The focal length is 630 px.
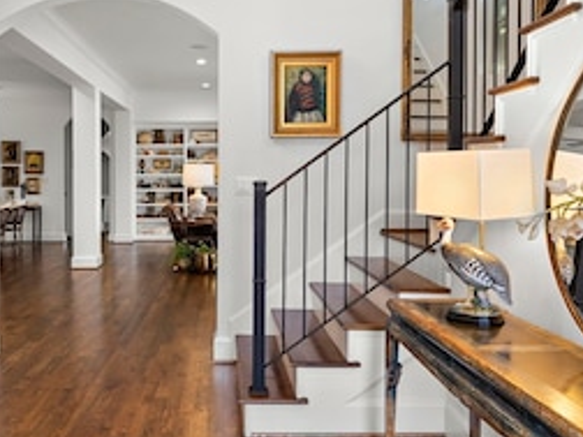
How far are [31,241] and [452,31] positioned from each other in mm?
9933

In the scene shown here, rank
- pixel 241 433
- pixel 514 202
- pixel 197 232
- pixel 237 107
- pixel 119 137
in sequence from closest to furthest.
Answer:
pixel 514 202 → pixel 241 433 → pixel 237 107 → pixel 197 232 → pixel 119 137

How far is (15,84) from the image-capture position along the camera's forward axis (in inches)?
388

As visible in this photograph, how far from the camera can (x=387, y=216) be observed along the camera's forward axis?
429 cm

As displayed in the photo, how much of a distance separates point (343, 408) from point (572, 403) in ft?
5.92

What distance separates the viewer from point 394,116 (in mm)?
4296

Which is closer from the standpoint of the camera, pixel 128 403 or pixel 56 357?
pixel 128 403

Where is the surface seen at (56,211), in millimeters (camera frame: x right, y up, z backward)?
(-4410, 152, -11375)

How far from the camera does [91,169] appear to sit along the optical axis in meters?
8.39

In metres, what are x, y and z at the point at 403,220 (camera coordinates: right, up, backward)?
(0.74, 0.00, -4.39)

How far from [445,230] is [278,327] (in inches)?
58.1

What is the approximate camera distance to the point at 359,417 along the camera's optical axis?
318cm

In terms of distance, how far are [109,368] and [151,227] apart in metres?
8.05

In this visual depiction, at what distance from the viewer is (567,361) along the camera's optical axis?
183cm

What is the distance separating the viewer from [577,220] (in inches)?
61.9

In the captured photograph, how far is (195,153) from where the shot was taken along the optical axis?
38.7 feet

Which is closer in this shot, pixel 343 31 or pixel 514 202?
pixel 514 202

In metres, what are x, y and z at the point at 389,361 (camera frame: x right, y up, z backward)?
(0.39, -0.58, -2.70)

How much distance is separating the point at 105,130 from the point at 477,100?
344 inches

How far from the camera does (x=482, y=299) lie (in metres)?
2.31

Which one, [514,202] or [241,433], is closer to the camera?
[514,202]

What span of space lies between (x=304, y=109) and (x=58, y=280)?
177 inches

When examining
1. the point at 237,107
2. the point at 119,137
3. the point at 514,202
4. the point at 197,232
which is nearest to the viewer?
the point at 514,202
